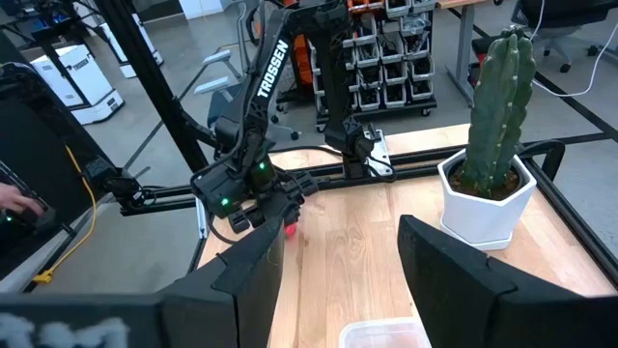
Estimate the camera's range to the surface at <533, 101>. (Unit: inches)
91 in.
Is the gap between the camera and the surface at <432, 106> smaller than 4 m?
Yes.
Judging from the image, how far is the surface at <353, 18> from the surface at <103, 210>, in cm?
226 cm.
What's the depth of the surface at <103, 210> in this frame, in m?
2.32 m.
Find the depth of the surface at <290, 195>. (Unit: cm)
60 cm.
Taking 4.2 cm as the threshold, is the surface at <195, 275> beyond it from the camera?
Yes.
